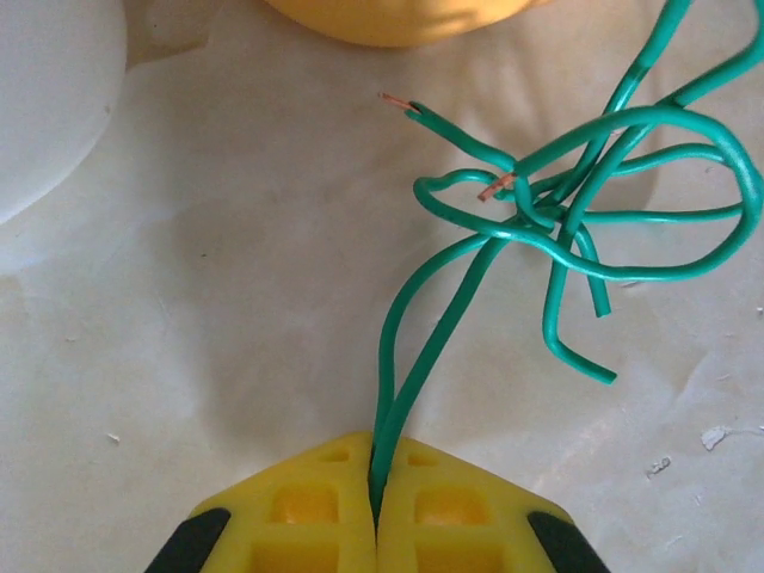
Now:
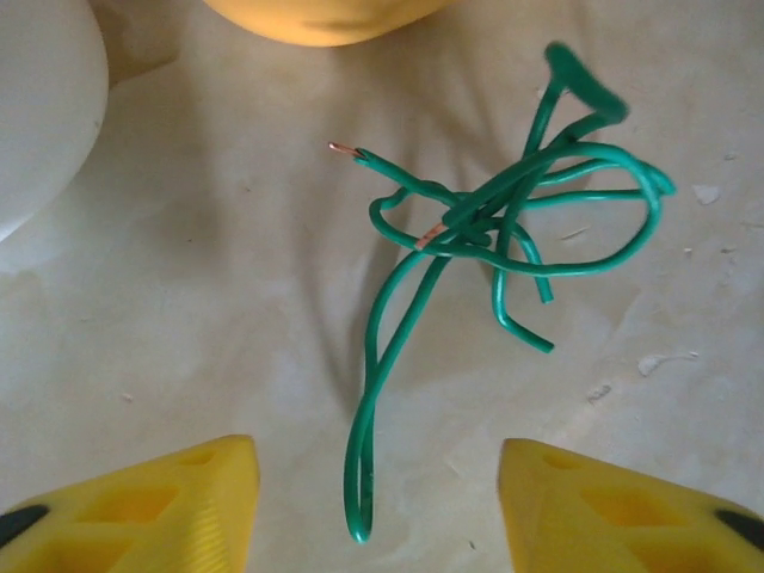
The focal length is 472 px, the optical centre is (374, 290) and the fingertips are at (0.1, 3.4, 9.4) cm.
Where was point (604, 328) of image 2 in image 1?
[666, 392]
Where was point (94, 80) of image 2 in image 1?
[112, 58]
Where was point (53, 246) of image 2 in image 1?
[41, 248]
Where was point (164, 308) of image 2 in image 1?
[167, 333]
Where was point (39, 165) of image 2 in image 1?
[38, 151]
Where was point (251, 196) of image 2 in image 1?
[279, 208]
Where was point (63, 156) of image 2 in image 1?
[68, 143]
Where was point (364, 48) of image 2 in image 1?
[418, 53]
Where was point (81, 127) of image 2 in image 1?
[91, 111]
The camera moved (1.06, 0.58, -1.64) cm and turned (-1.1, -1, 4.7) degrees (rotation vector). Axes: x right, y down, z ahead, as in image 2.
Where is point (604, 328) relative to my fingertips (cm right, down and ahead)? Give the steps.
Match in image 1: (666, 392)
Lens distortion: small
With the camera's turn undone = (666, 392) rotated by (1.1, 1, -4.7) degrees = (684, 359)
Parallax in x = 684 − 604 = 80 px
Pixels from centre = 684 − 374 = 310 px
Depth = (focal length × move right − pixels from centre × move ahead) ÷ parallax = (472 × 1.06 − 310 × (-1.64)) ÷ 80 = (500.32 − (-508.4)) ÷ 80 = 1008.72 ÷ 80 = 12.6 cm
Right of the camera = (x − centre x) × depth ÷ focal length = (604 − 374) × 12.6 ÷ 472 = 6.1 cm
Down from the camera = (y − centre y) × depth ÷ focal length = (328 − 290) × 12.6 ÷ 472 = 1.0 cm
Offset = (right, down, depth) − fingertips = (6.1, 1.0, 12.6) − (0.1, 3.4, 9.4) = (6.0, -2.4, 3.2) cm
Between the fingers? no
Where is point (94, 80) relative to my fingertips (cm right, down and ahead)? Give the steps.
Match in image 1: (112, 58)
Lens distortion: small
With the camera's turn undone = (112, 58) rotated by (1.1, 1, -4.7) degrees = (102, 71)
Parallax in y = 71 − 80 = -9 px, too small to triangulate
Depth by eye ≈ 10.2 cm
Right of the camera = (x − centre x) × depth ÷ focal length = (94 − 374) × 10.2 ÷ 472 = -6.1 cm
Down from the camera = (y − centre y) × depth ÷ focal length = (80 − 290) × 10.2 ÷ 472 = -4.5 cm
Offset = (right, down, depth) − fingertips = (-6.1, -4.5, 10.2) − (0.1, 3.4, 9.4) = (-6.2, -7.9, 0.8) cm
Between the fingers? no
